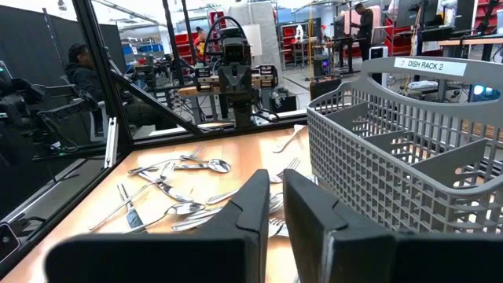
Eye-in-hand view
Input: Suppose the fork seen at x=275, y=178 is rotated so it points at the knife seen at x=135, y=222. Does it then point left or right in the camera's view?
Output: left
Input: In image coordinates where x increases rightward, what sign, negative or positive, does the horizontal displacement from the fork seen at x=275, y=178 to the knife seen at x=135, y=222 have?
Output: negative
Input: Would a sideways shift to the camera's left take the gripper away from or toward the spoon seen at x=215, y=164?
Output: toward
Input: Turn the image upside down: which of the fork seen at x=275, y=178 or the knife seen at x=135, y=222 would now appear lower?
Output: the fork
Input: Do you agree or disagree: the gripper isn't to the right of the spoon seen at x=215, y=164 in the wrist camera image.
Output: disagree
